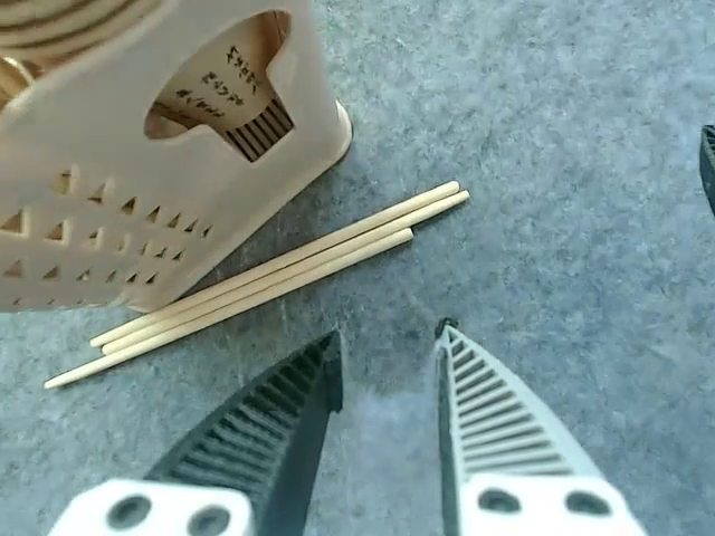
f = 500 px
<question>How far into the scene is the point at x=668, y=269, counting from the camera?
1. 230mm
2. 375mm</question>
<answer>1. 230mm</answer>
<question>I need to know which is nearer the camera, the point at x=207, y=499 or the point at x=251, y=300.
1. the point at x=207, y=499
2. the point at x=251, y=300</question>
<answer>1. the point at x=207, y=499</answer>
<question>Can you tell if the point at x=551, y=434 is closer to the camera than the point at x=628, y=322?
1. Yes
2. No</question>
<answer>1. Yes</answer>
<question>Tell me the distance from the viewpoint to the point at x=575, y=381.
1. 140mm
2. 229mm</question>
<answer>2. 229mm</answer>
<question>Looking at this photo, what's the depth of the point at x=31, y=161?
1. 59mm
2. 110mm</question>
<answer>2. 110mm</answer>
